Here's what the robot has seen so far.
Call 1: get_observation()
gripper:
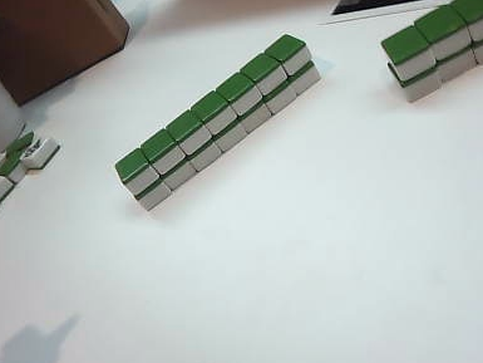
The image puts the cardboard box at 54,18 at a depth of 93.4cm.
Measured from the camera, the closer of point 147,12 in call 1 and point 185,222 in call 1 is point 185,222 in call 1.
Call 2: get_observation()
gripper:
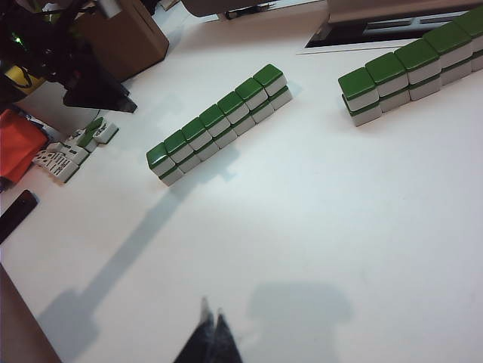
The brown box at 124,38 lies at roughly 81.9cm from the camera.
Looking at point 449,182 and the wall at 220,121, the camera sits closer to point 449,182.
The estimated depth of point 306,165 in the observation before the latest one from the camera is 51.2cm.
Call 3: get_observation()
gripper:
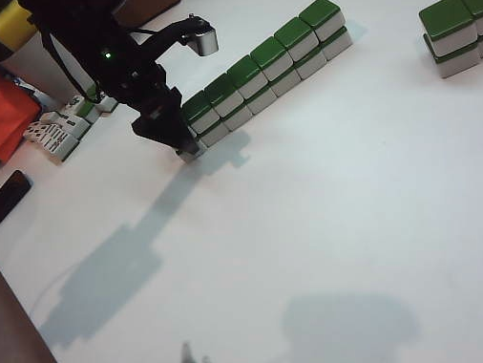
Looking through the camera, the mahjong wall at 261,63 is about 46.9cm away.
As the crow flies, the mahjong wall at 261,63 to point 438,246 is 26.8cm.
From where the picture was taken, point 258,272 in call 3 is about 36.5cm away.
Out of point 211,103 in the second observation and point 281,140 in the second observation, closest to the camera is point 281,140 in the second observation.
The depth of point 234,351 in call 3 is 33.2cm.
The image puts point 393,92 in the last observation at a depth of 40.2cm.
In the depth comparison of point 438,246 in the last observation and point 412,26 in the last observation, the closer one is point 438,246 in the last observation.
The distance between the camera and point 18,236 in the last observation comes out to 65.4cm.
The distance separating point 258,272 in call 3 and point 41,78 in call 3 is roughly 64.5cm.
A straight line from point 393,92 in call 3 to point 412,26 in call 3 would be 8.8cm long.
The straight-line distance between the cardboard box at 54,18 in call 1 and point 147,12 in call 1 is 17.2cm.
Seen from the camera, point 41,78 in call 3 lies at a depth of 81.0cm.
